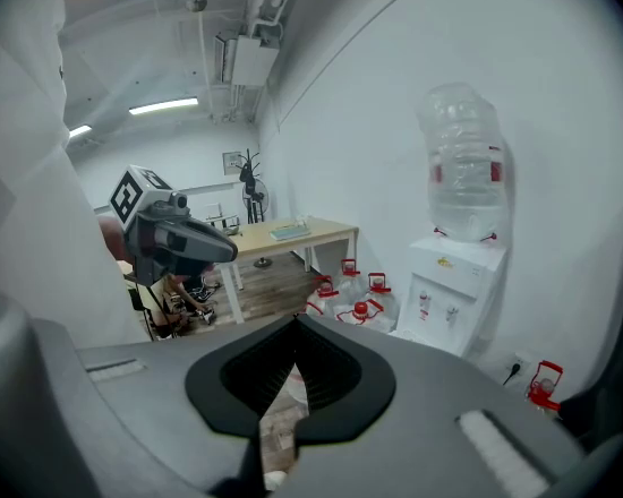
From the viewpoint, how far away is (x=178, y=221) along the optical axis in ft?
0.66

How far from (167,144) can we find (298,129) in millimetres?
3426

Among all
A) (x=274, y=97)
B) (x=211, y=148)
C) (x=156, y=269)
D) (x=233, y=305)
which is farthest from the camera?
(x=211, y=148)

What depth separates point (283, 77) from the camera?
5.888 ft

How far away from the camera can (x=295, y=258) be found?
8.600ft

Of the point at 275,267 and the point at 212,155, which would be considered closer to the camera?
the point at 275,267

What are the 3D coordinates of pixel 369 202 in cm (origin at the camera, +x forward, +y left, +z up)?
(107.5, -38.8, 30.5)

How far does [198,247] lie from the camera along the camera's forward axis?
192mm

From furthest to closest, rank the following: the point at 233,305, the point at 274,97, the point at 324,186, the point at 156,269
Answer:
the point at 274,97
the point at 324,186
the point at 233,305
the point at 156,269

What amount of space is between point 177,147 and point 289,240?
13.416ft

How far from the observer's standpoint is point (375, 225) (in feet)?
3.53

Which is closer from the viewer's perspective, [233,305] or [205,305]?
[233,305]

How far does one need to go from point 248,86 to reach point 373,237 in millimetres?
3628

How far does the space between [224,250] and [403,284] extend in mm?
1014

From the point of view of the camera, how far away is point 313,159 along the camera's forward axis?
1606 millimetres

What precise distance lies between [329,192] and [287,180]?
1.14 metres

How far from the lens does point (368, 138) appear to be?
93.7 centimetres

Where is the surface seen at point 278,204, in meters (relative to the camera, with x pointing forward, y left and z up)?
(3.004, 0.609, 0.816)

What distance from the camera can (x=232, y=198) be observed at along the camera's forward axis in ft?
11.94

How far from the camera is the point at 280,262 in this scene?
8.468ft

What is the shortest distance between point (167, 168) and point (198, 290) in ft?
10.50

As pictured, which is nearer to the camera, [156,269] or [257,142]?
[156,269]

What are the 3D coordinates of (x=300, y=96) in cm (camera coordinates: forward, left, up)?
(152.8, 10.3, 174.7)
